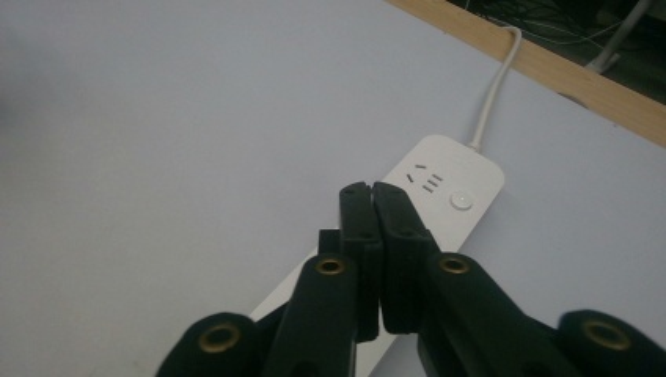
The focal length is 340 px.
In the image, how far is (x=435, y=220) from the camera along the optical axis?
216mm

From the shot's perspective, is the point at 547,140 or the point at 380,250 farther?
the point at 547,140

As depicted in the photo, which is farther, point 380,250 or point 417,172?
point 417,172

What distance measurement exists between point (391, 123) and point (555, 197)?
0.144 m

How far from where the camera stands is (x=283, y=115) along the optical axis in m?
0.313

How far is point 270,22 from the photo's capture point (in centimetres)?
40.3

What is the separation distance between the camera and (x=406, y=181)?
23.4 centimetres

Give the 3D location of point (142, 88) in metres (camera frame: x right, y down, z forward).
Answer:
(-0.186, -0.097, 0.331)

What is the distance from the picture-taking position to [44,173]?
0.889 ft

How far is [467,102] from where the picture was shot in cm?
32.6

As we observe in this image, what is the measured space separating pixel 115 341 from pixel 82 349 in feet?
0.059

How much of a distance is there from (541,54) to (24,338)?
0.522m

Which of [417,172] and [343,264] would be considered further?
[417,172]

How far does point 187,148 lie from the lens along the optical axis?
289 millimetres

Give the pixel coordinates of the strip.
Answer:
[439, 189]

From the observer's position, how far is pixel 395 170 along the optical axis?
23.9cm

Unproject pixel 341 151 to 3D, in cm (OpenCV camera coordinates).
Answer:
(0.8, -3.1, 29.0)

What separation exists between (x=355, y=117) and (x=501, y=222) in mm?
151
